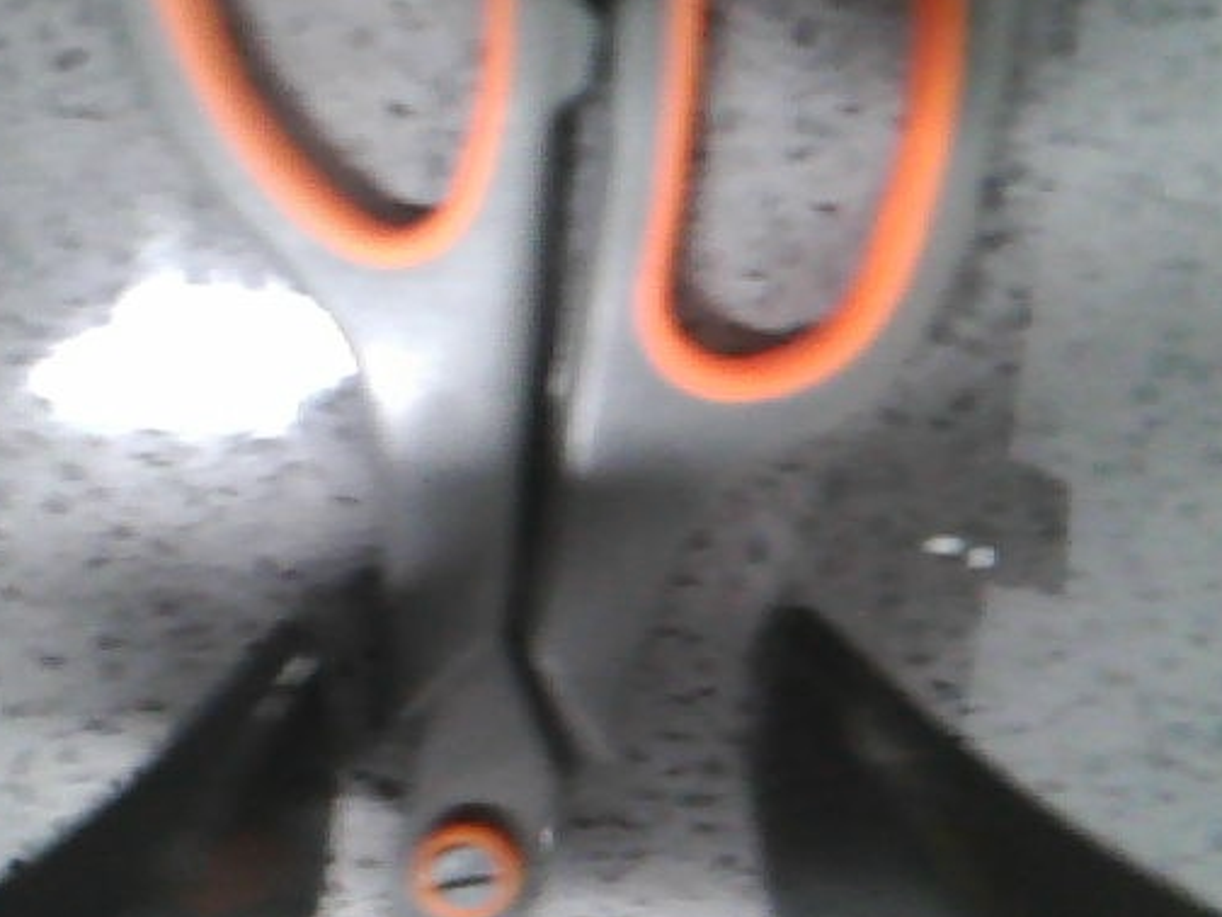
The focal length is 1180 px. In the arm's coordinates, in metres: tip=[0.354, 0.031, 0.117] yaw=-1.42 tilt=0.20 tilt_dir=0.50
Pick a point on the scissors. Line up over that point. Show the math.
Scissors: pixel (556, 440)
Going straight down, the gripper lands at: (564, 698)
Error right in the image ≈ 0.000 m
Error up in the image ≈ 0.026 m
Image right, in the arm's axes = (cos(yaw), sin(yaw)) = (cos(-1.42), sin(-1.42)) = (0.150, -0.989)
Image up, in the arm's axes = (-sin(yaw), cos(yaw)) = (0.989, 0.150)
Move = error right * image right + error up * image up = 0.000 * (0.150, -0.989) + 0.026 * (0.989, 0.150) = (0.026, 0.004) m
Goal = tip + move = (0.354, 0.031) + (0.026, 0.004) = (0.380, 0.035) m
Length of the move = sqrt(0.026^2 + 0.004^2) = 0.026 m
Already lined up (within 0.02 m)? 0.026 >= 0.02, so no
